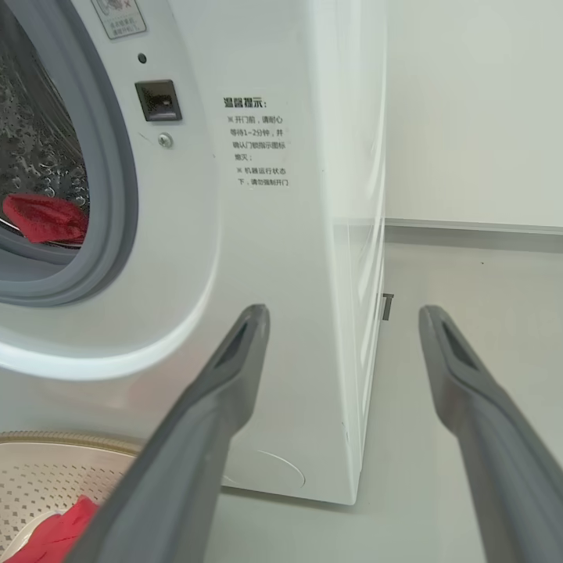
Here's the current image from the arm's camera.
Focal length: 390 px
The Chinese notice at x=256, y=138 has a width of 3 centimetres.
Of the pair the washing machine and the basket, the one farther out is the basket.
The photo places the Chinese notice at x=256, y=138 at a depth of 19 centimetres.
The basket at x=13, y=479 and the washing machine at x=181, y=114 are 46 centimetres apart.
